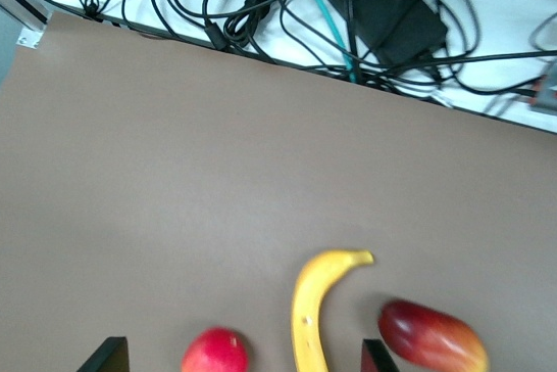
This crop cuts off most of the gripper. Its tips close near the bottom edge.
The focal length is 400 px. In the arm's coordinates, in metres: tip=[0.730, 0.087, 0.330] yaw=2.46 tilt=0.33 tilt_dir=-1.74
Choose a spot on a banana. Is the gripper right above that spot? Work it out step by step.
Banana: pixel (314, 324)
Going straight down, the gripper lands at: (305, 314)
Gap right in the image ≈ 0.009 m
Gap up in the image ≈ -0.012 m
Image right, in the arm's axes = (cos(yaw), sin(yaw)) = (cos(2.46), sin(2.46)) = (-0.777, 0.630)
Image up, in the arm's axes = (-sin(yaw), cos(yaw)) = (-0.630, -0.777)
Move = gap right · image right + gap up · image up = 0.009 · (-0.777, 0.630) + (-0.012) · (-0.630, -0.777) = (0.001, 0.015) m
Target = tip + move = (0.730, 0.087) + (0.001, 0.015) = (0.731, 0.102) m
Distance to move = √(0.001² + 0.015²) = 0.015 m
Lined up (within 0.02 m)? 0.015 < 0.02, so yes
